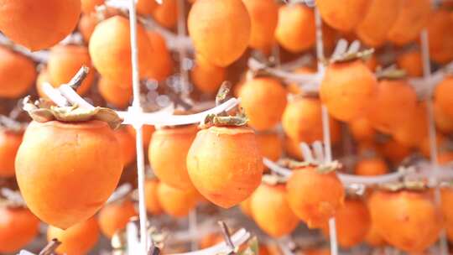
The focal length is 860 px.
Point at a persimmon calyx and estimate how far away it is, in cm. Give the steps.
Location: (69, 113)
Endpoints: (23, 107), (122, 119)
Apparent size = sqrt((122 - 23)^2 + (119 - 107)^2) = 100 px
Actual size: about 7.3 cm
Depth = focal length * actual size / apparent size = 860 * 7.3 / 100 = 62.8 cm
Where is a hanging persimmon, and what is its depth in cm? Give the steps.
Location: (172, 155)
Endpoints: (171, 185), (172, 127)
Apparent size = sqrt((172 - 171)^2 + (185 - 127)^2) = 58 px
Actual size: about 5.2 cm
Depth = focal length * actual size / apparent size = 860 * 5.2 / 58 = 77.1 cm
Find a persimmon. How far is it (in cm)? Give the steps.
Location: (67, 169)
Endpoints: (33, 212), (106, 122)
Apparent size = sqrt((106 - 33)^2 + (212 - 122)^2) = 116 px
Actual size: about 8.4 cm
Depth = focal length * actual size / apparent size = 860 * 8.4 / 116 = 62.3 cm
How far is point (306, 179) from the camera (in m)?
0.841
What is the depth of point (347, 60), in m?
0.862
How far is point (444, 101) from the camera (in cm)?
99.8
